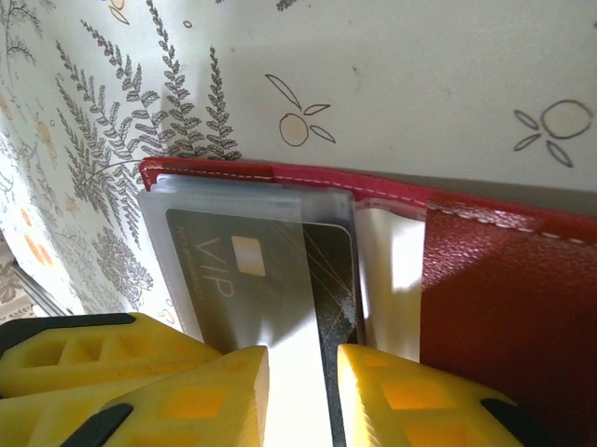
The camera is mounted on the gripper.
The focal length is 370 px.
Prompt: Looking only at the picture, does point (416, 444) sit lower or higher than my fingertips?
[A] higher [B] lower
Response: B

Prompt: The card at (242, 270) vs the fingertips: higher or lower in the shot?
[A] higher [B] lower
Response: A

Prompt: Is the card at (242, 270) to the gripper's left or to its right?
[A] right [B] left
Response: B

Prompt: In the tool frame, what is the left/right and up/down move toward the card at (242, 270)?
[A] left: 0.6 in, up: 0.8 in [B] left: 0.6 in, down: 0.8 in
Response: A

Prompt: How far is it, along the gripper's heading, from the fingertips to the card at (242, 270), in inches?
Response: 0.5 in

